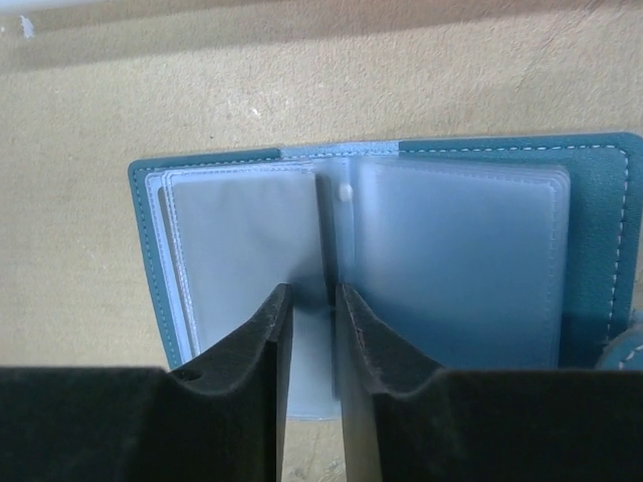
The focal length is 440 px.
<question>Please tell me whether the point at (49,277) or the point at (518,346) is farther from the camera. Reply in plain English.</question>
<answer>The point at (49,277) is more distant.</answer>
<question>How far back from the point at (436,235) is the point at (111,250) along the optical axis? (Unit: mm) Reply in plain English.</question>
<answer>Approximately 36 mm.</answer>
<question>Camera distance of the point at (14,273)? (Unit: mm) Reply in plain English.</question>
<answer>The point at (14,273) sits about 191 mm away.</answer>
<question>Depth estimate for the point at (464,245), please. (Unit: mm) Reply in plain English.</question>
<answer>It's 137 mm away.</answer>
<question>What depth would a depth sensor at the camera report for the point at (589,53)? (Unit: mm) Reply in plain English.</question>
<answer>Maybe 117 mm.</answer>
